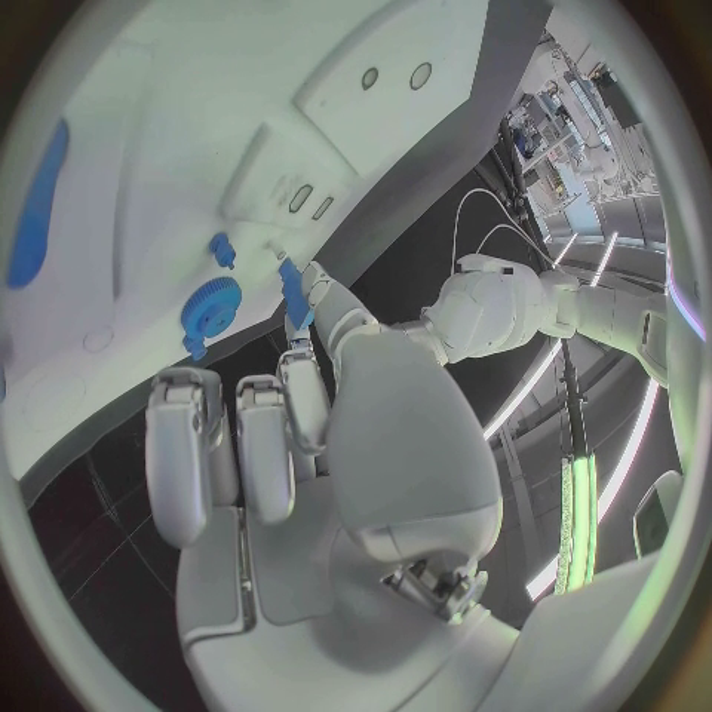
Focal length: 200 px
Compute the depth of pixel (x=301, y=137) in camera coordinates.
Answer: Maybe 91 mm.
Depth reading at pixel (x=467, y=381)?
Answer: The depth is 1076 mm.
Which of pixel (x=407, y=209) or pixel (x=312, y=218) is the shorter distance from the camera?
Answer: It's pixel (x=312, y=218).
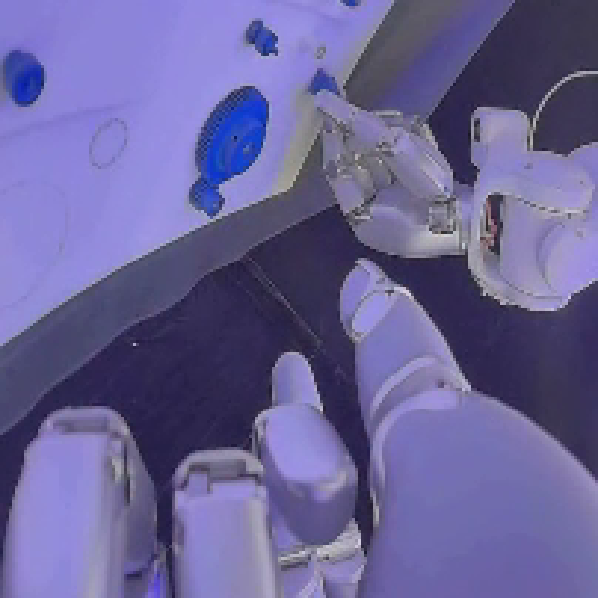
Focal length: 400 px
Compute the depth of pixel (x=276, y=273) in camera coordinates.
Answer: Maybe 999 mm.
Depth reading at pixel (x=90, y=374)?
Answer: The depth is 784 mm.
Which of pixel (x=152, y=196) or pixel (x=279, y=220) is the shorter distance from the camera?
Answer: It's pixel (x=152, y=196).
